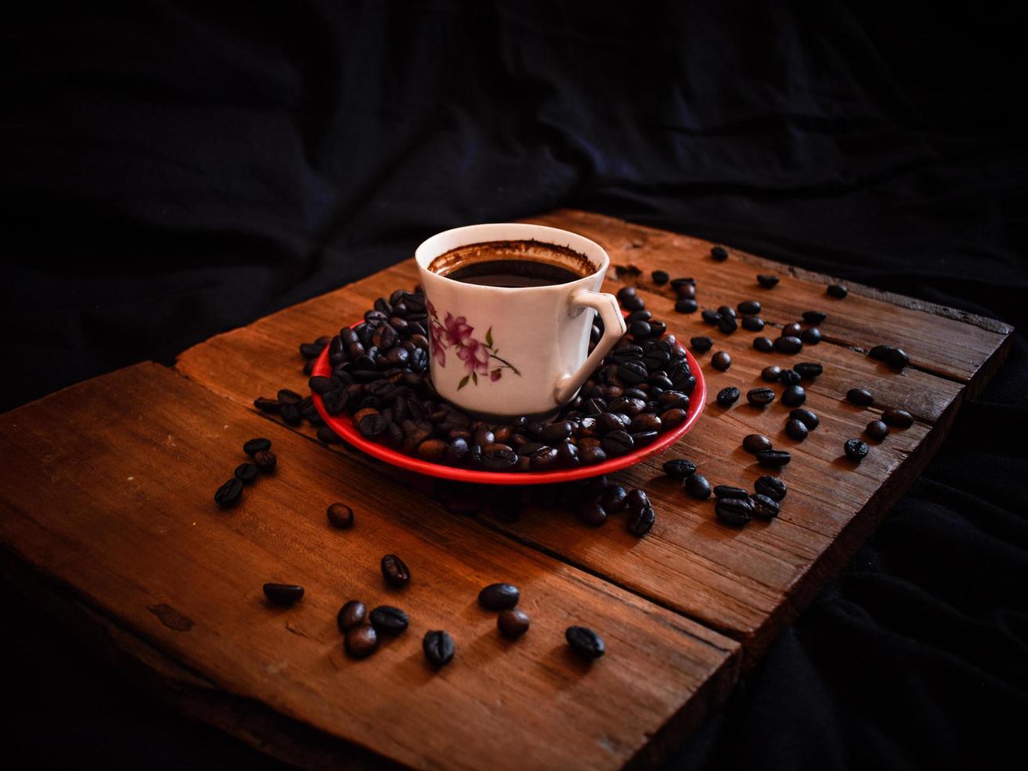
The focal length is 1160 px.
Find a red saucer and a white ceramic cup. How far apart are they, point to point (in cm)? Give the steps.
Red saucer: at (505, 478), depth: about 41.1 cm
White ceramic cup: at (515, 328), depth: about 43.1 cm
Offset in the image plane: about 5.4 cm
Depth offset = 43.1 - 41.1 = 2.0 cm
Total distance = sqrt(offset in the image plane^2 + depth offset^2) = sqrt(5.4^2 + 2.0^2) = 5.8 cm
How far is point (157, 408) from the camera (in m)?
0.505
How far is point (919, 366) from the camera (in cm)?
54.2
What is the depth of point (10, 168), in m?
0.639
